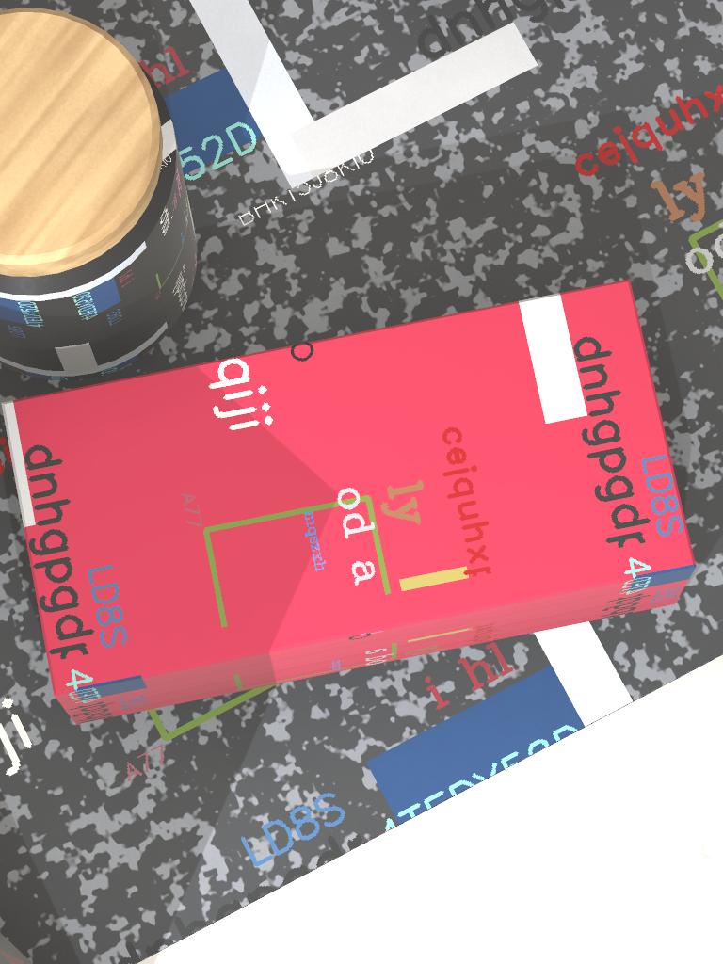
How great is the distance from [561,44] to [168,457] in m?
0.198

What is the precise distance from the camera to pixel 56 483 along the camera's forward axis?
32.25 inches

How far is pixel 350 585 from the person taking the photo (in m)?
0.812

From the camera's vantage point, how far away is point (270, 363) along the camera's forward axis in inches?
32.53

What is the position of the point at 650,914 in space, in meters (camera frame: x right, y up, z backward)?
(0.085, -0.128, -0.856)

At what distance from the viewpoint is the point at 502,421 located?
32.37 inches

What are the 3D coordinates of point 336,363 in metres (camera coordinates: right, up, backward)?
(-0.007, 0.034, -0.826)

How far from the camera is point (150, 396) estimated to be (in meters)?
0.824

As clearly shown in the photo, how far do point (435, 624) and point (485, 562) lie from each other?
2.3 centimetres

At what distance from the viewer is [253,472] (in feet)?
2.689

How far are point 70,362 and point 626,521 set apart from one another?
17.4cm

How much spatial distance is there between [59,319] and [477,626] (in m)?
0.149

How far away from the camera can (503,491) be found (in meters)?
0.818

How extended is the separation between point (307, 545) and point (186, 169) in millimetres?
151

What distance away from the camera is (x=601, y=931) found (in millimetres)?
855

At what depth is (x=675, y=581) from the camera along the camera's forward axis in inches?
32.72

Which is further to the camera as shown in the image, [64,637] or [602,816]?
[602,816]

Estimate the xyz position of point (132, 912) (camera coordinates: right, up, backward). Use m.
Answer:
(-0.068, -0.127, -0.855)

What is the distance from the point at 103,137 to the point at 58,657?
0.476 ft

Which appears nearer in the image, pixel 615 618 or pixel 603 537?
pixel 603 537
